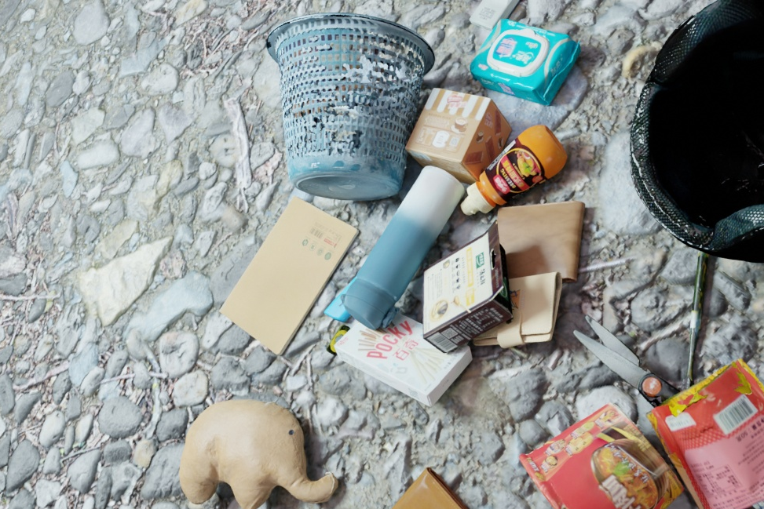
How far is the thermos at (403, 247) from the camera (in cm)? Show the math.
Edge pixels: (447, 171), (360, 322)
Physical span across the line of sight: about 22.2 cm
Span in the image = sqrt((447 - 360)^2 + (322 - 171)^2) = 174 px
Focal length: about 720 px
Depth = focal length * physical span / span in the image = 720 * 22.2 / 174 = 91.9 cm
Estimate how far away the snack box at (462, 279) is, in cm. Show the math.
Edge pixels: (495, 222), (443, 352)
Physical span across the line of sight: about 16.6 cm
Span in the image = sqrt((495 - 443)^2 + (352 - 222)^2) = 140 px
Depth = focal length * physical span / span in the image = 720 * 16.6 / 140 = 85.4 cm
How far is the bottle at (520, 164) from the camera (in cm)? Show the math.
Edge pixels: (463, 213), (557, 138)
Physical span across the line of sight: about 15.2 cm
Span in the image = sqrt((557 - 463)^2 + (213 - 138)^2) = 120 px
Depth = focal length * physical span / span in the image = 720 * 15.2 / 120 = 91.2 cm
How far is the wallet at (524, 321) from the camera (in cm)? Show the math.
Edge pixels: (473, 340), (551, 339)
Physical span across the line of sight: about 9.1 cm
Span in the image = sqrt((551 - 473)^2 + (340 - 339)^2) = 78 px
Depth = focal length * physical span / span in the image = 720 * 9.1 / 78 = 84.0 cm
